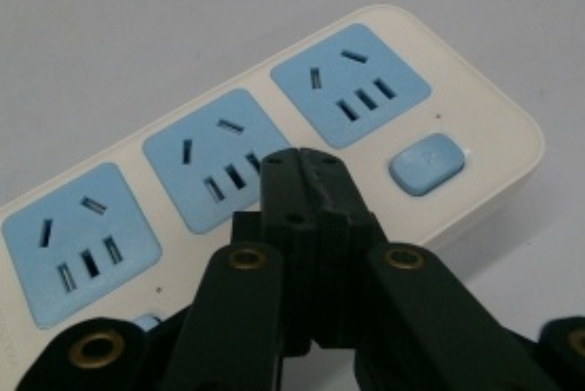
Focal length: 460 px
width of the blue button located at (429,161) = 1.2 centimeters
